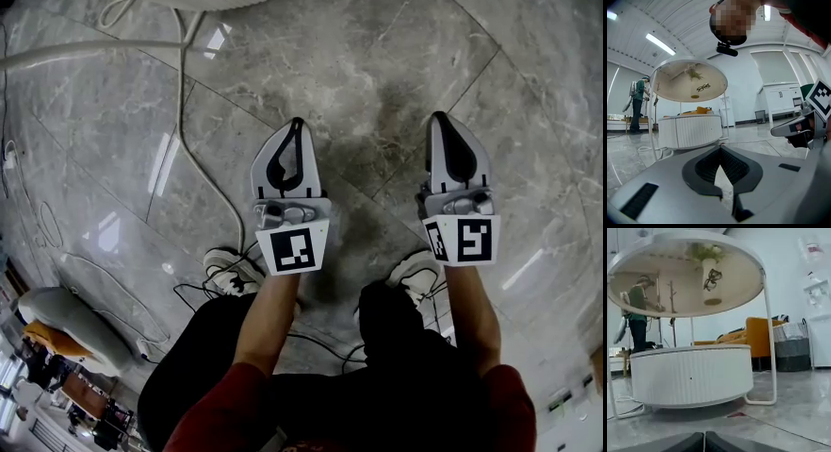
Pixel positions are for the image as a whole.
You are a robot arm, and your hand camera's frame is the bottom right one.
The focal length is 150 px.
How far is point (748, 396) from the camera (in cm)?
58.6
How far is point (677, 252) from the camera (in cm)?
32.8
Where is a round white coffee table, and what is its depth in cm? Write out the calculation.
Pixel: (691, 375)
Edge pixels: (689, 348), (693, 407)
Apparent span = sqrt((693 - 689)**2 + (407 - 348)**2) = 59 px
True span ~ 14.7 cm
Distance = focal length * true span / apparent span = 150 * 14.7 / 59 = 37.4 cm
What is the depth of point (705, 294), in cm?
63.1
